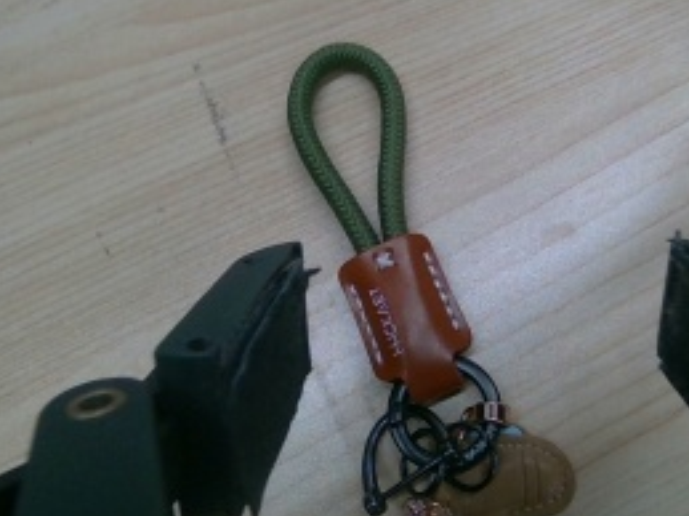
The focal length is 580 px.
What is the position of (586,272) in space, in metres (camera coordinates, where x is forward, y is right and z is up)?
(0.145, 0.064, -0.004)

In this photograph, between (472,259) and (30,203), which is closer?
(472,259)

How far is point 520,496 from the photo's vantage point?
0.428 ft

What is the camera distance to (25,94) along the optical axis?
191 millimetres

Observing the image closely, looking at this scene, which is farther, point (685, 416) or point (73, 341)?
point (73, 341)

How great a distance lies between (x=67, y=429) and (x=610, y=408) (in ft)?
0.393

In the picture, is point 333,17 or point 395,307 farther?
point 333,17

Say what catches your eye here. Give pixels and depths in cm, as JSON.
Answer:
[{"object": "tan charm", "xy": [514, 493], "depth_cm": 13.1}, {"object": "keychain", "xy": [408, 328], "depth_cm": 13.9}]

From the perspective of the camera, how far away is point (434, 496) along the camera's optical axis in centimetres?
13.4

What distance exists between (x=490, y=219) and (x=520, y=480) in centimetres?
6.6

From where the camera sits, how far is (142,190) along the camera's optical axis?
6.89 inches

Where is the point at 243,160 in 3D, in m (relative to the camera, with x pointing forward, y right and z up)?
(0.172, -0.028, 0.028)

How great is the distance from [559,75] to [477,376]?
0.090 meters

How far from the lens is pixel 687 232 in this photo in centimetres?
14.2

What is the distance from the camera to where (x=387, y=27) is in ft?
0.571

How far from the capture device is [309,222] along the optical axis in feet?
0.535

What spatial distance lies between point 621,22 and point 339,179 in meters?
0.097

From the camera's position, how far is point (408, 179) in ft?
0.527
